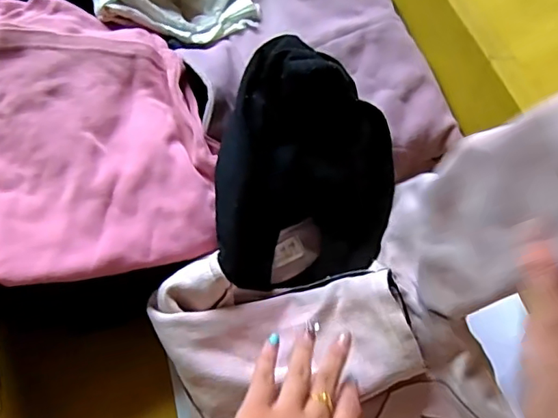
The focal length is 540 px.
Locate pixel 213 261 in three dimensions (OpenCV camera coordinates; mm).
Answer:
(-53, 42, 430)

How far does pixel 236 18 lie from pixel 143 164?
208 mm

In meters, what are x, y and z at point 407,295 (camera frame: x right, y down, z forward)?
(0.107, 0.072, 0.465)

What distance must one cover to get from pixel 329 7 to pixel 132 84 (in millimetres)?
217

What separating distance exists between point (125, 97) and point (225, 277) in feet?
0.64

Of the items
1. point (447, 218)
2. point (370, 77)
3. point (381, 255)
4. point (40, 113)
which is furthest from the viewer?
point (370, 77)

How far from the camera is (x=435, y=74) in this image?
0.56 m

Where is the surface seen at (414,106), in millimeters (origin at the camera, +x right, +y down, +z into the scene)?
(130, -100, 535)

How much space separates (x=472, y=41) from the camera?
1.660 ft

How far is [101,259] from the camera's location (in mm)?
408

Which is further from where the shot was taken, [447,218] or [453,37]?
[453,37]

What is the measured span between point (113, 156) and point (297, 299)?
0.20m

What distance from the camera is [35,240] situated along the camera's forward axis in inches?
15.61

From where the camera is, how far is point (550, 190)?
0.31 metres

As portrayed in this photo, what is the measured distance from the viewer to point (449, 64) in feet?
1.78

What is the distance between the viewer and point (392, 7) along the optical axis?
1.878 ft

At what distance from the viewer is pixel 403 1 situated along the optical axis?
1.915 ft

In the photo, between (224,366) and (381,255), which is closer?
(224,366)

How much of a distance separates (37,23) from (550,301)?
0.46m

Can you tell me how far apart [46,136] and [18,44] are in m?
0.09

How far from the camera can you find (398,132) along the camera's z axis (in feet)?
1.71

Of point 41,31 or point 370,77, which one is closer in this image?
point 41,31

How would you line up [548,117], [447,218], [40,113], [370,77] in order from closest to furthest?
1. [548,117]
2. [447,218]
3. [40,113]
4. [370,77]
